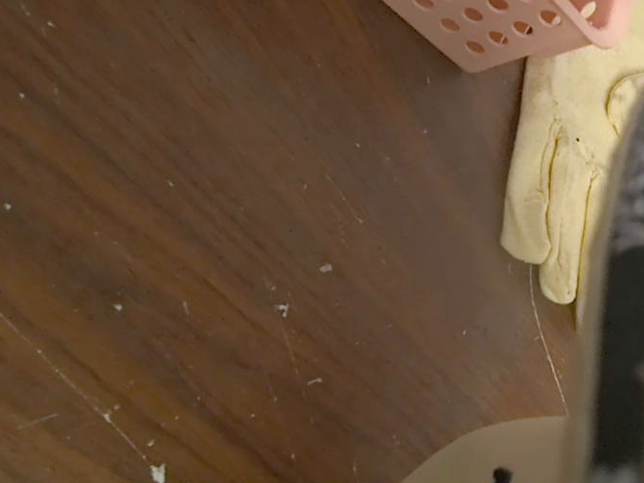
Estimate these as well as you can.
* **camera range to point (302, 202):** 273 mm
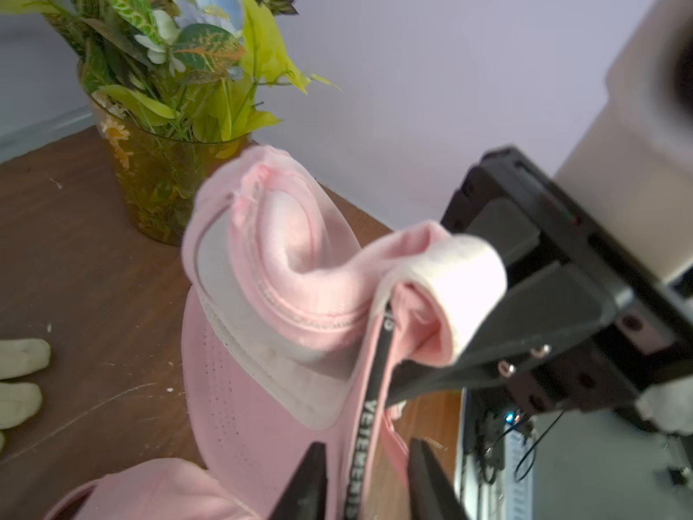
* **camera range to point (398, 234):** 95 mm
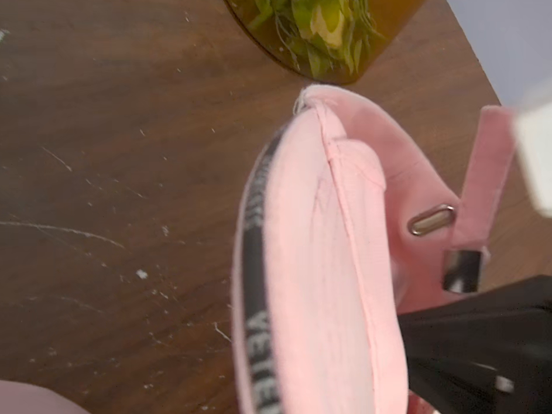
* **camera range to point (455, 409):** 137 mm
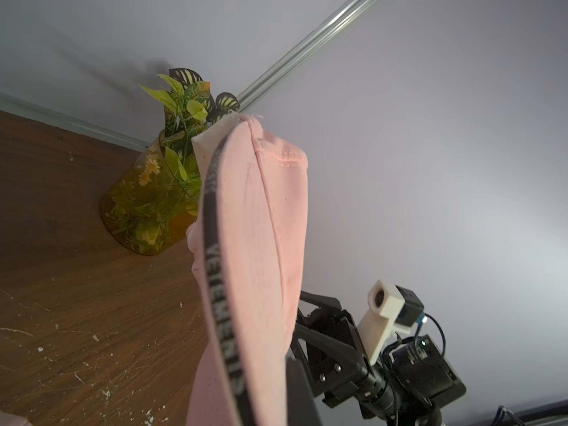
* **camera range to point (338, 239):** 625 mm
